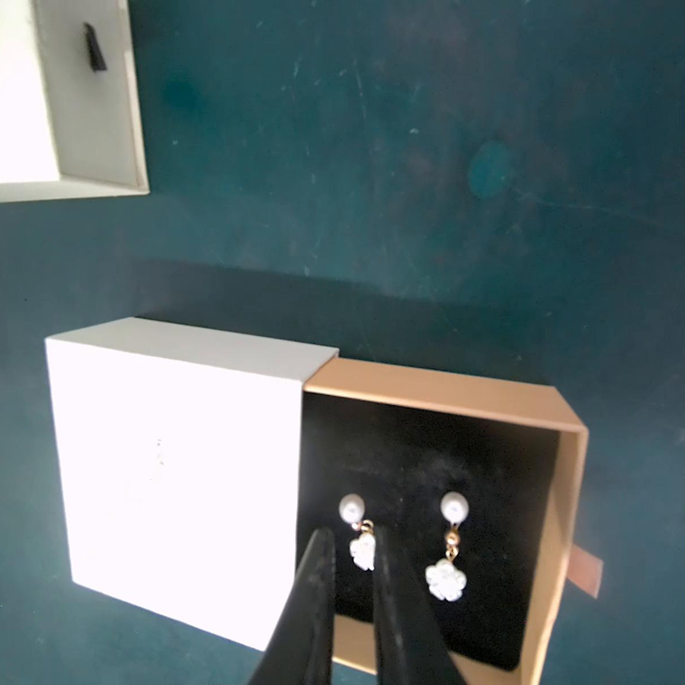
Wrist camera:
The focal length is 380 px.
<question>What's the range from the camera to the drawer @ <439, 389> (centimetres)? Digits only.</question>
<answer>11.9</answer>
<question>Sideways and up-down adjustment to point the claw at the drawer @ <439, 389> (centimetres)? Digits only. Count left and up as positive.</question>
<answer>-3.0, 2.1</answer>
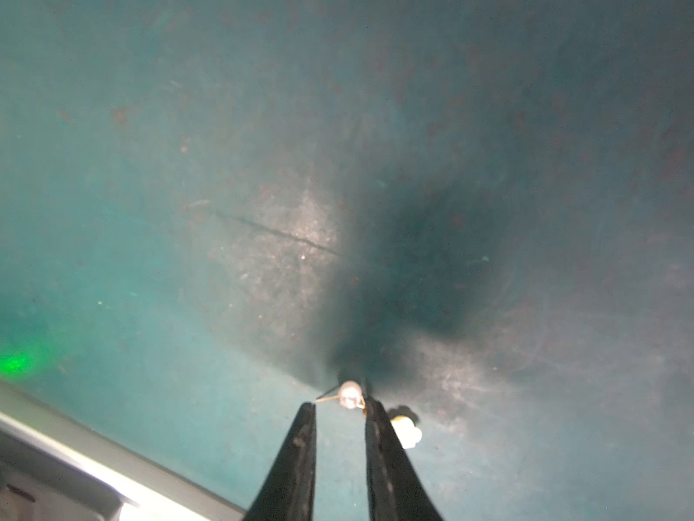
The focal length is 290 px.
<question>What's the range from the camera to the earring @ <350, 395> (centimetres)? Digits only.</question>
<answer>10.0</answer>
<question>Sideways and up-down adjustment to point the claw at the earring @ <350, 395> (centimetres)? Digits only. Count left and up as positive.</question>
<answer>-0.6, 0.3</answer>
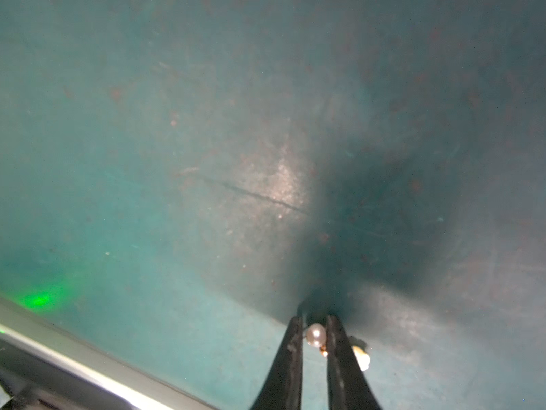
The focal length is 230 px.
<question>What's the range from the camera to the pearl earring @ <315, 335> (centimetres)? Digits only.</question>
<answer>9.2</answer>
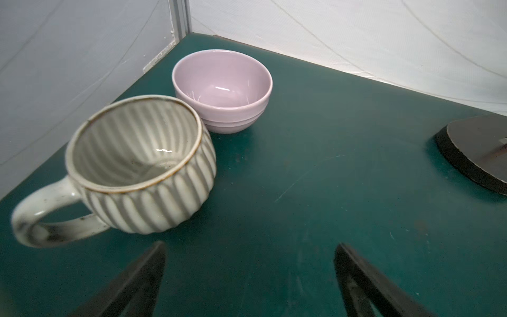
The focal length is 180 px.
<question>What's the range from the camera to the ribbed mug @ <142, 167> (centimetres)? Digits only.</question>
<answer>17.4</answer>
